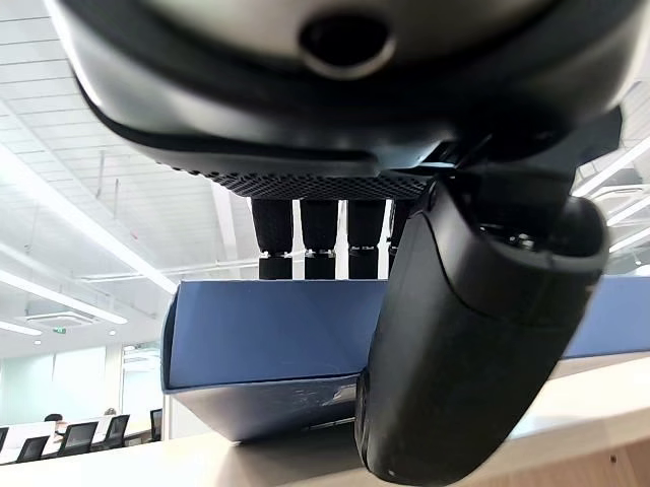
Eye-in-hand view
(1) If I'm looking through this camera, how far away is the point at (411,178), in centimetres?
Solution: Estimated at 8.0 centimetres.
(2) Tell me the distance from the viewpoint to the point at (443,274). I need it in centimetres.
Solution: Roughly 6.1 centimetres from the viewpoint.
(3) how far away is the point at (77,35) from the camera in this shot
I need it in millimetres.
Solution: Its depth is about 44 millimetres.
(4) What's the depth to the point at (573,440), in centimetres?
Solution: 14.8 centimetres from the camera.
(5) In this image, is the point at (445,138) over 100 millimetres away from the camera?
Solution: Nope
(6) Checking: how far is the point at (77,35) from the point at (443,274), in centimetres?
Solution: It's about 7.2 centimetres.
